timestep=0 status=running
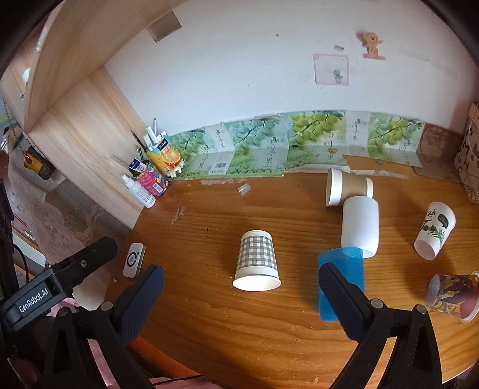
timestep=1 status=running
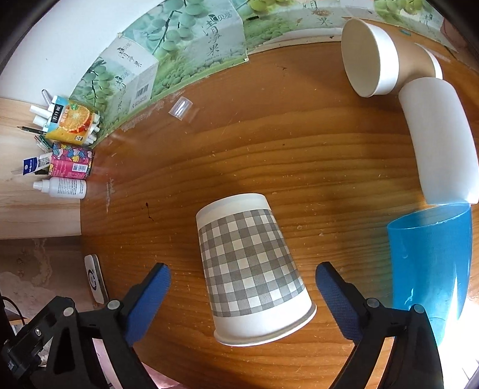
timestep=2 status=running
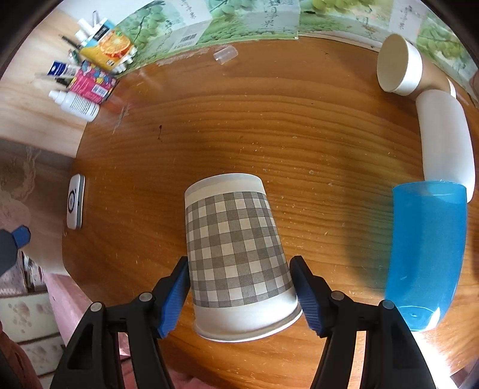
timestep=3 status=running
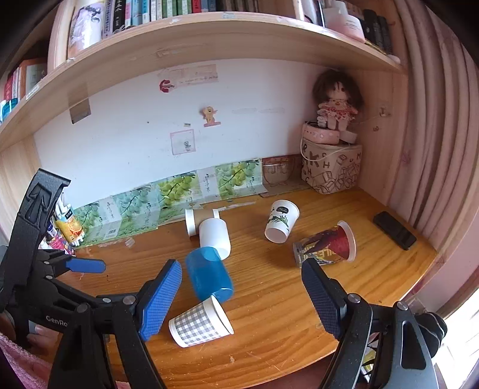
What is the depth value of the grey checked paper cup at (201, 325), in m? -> 0.221 meters
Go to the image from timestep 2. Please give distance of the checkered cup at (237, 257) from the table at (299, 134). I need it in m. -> 0.118 meters
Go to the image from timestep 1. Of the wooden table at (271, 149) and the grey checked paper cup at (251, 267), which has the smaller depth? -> the grey checked paper cup
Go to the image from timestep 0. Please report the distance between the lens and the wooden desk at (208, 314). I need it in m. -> 0.294 meters
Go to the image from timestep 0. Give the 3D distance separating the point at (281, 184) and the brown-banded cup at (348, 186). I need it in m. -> 0.156 meters
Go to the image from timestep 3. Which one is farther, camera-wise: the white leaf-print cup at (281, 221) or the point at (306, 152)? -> the point at (306, 152)
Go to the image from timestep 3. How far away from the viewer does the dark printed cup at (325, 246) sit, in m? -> 0.316 meters
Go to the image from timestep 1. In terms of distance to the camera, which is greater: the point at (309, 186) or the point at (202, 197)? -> the point at (202, 197)
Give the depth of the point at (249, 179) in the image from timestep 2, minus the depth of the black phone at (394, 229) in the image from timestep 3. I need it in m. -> -0.284 meters
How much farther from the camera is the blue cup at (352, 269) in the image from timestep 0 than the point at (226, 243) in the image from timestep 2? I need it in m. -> 0.123 meters
